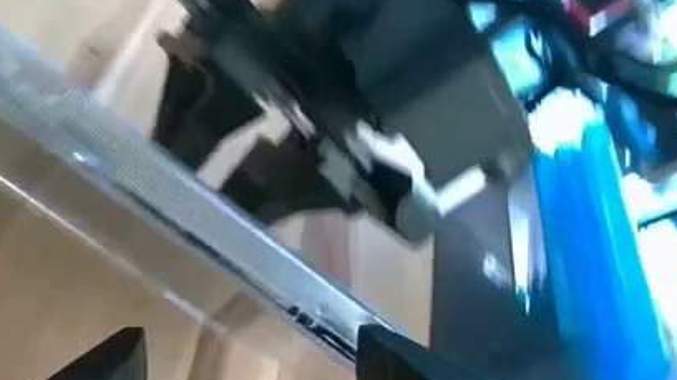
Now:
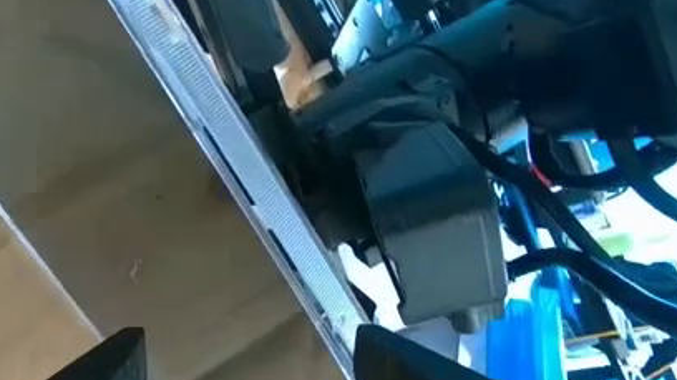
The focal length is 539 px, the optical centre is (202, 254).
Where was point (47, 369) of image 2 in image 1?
[79, 334]
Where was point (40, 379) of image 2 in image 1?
[75, 345]
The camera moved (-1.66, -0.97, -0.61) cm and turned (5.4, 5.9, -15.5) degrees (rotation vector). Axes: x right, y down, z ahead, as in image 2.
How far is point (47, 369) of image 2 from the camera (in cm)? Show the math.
In image 1: (79, 334)
Lens distortion: small
With the camera's turn undone = (79, 334) rotated by (-5.4, -5.9, 15.5) degrees = (-8, 344)
Parallax in x = -8 − 47 = -55 px
Pixels from centre = -8 − 202 = -210 px
Depth = (focal length × move right − pixels from centre × move ahead) / parallax = (539 × (-1.66) − (-210) × (-0.61)) / (-55) = (-894.74 − 128.1) / (-55) = -1022.84 / (-55) = 18.6 cm
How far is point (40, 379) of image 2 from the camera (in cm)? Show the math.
In image 1: (75, 345)
Lens distortion: small
With the camera's turn undone = (75, 345) rotated by (-5.4, -5.9, 15.5) degrees = (-16, 354)
Parallax in x = -16 − 40 = -56 px
Pixels from centre = -16 − 202 = -218 px
Depth = (focal length × move right − pixels from centre × move ahead) / parallax = (539 × (-1.66) − (-218) × (-0.61)) / (-56) = (-894.74 − 132.98) / (-56) = -1027.72 / (-56) = 18.4 cm
